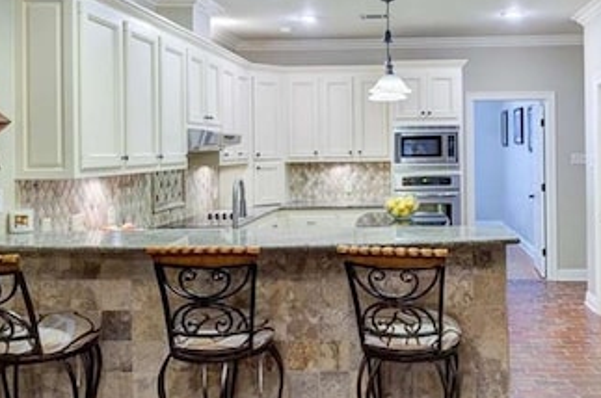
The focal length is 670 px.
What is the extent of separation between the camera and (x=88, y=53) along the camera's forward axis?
358 cm

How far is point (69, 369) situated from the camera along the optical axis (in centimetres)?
319

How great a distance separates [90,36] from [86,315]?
1.41 m

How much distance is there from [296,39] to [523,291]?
366 cm

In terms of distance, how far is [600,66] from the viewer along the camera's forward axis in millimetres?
5450

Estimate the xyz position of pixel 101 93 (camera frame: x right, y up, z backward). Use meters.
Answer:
(-1.05, 0.57, -3.73)

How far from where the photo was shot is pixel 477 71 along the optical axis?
7.16 meters

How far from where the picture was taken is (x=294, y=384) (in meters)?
3.29

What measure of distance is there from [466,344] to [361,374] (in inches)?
21.1

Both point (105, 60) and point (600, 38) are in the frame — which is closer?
point (105, 60)

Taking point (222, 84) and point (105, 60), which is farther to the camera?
point (222, 84)

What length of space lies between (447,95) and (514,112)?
8.21 feet

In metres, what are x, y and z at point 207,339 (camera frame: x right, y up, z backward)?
(-0.38, -0.59, -3.00)

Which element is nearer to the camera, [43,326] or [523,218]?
[43,326]

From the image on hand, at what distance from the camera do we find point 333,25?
6.54m

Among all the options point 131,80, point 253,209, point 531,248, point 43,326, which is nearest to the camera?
point 43,326

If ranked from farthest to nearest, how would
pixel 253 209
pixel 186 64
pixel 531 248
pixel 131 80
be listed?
pixel 531 248 → pixel 253 209 → pixel 186 64 → pixel 131 80

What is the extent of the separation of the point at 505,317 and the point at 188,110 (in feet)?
9.20

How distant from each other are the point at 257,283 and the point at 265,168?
12.5 ft

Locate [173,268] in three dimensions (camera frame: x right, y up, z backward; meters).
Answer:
(-0.56, -0.31, -3.15)

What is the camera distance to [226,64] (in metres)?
5.83

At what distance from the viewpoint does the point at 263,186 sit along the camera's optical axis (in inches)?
275

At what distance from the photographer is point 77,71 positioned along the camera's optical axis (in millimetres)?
3481
